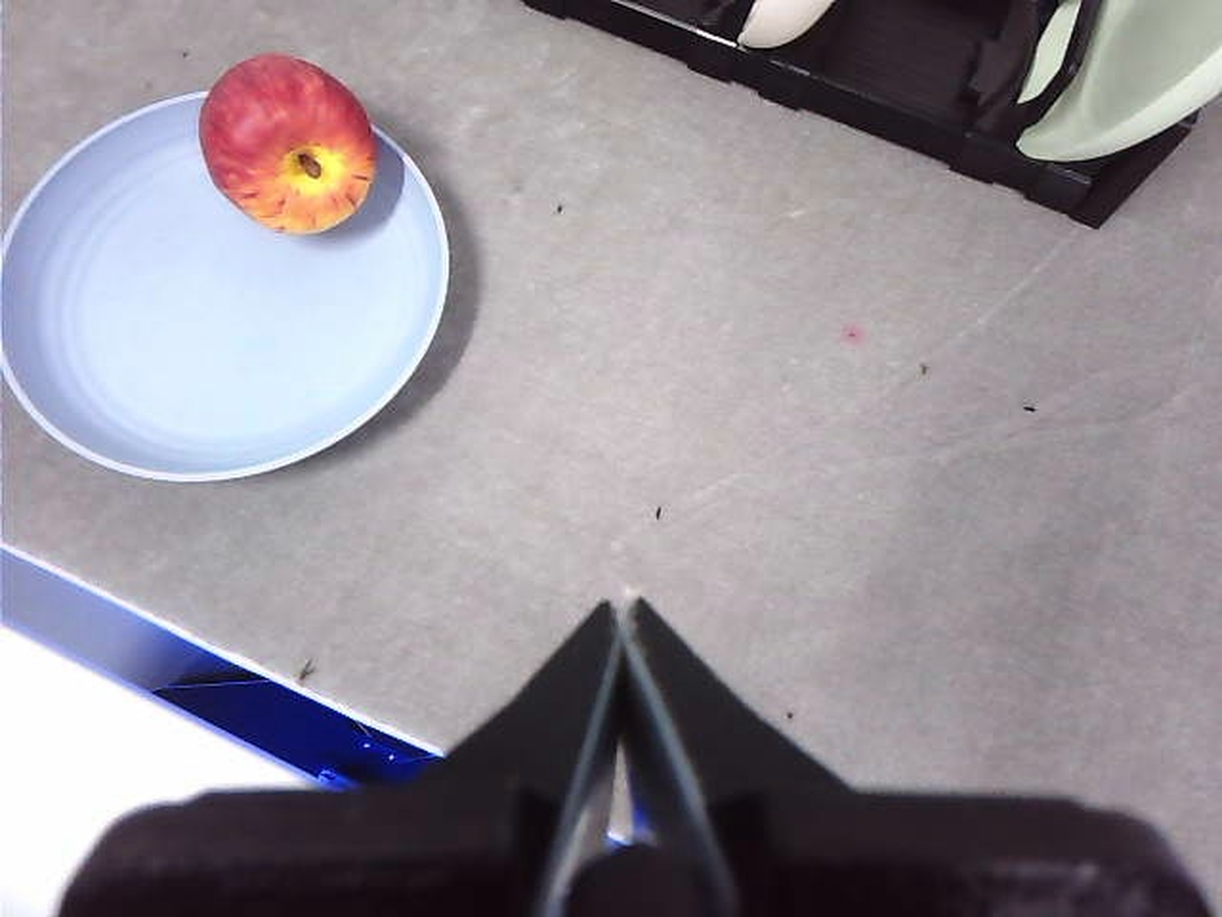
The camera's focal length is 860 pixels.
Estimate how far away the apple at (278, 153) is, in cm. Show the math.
Real span ≈ 6.7 cm
Edge pixels: (236, 205), (339, 82)
Apparent span = √((339 - 236)² + (205 - 82)²) = 160 px
Distance = focal length · real span / apparent span = 860 · 6.7 / 160 = 36.0 cm
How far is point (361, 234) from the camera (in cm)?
42.2
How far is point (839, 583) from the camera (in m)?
0.39
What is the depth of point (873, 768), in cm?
36.2
